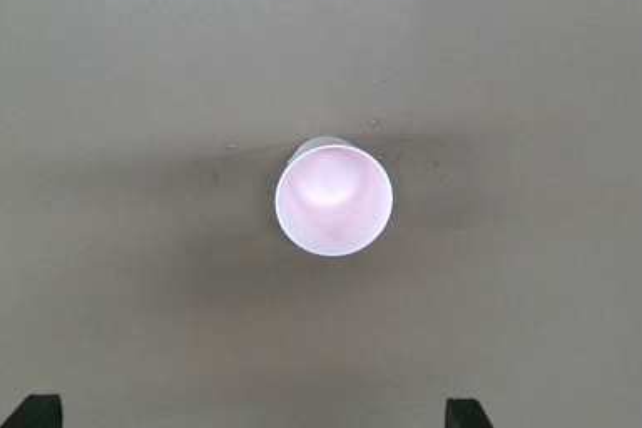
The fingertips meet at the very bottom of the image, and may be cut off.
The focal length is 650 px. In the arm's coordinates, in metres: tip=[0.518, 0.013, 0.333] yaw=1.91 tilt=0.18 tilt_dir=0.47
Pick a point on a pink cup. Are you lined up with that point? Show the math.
Pink cup: at (335, 189)
Spot straight below the gripper: (272, 132)
Error right in the picture ≈ 0.047 m
Error up in the picture ≈ -0.045 m
Picture right, in the arm's axes = (cos(yaw), sin(yaw)) = (cos(1.91), sin(1.91)) = (-0.333, 0.943)
Picture up, in the arm's axes = (-sin(yaw), cos(yaw)) = (-0.943, -0.333)
Move = error right · picture right + error up · picture up = 0.047 · (-0.333, 0.943) + (-0.045) · (-0.943, -0.333) = (0.027, 0.059) m
New position = tip + move = (0.518, 0.013) + (0.027, 0.059) = (0.545, 0.072) m
Length of the move = √(0.027² + 0.059²) = 0.065 m
Lined up (within 0.02 m)? 0.065 ≥ 0.02, so no
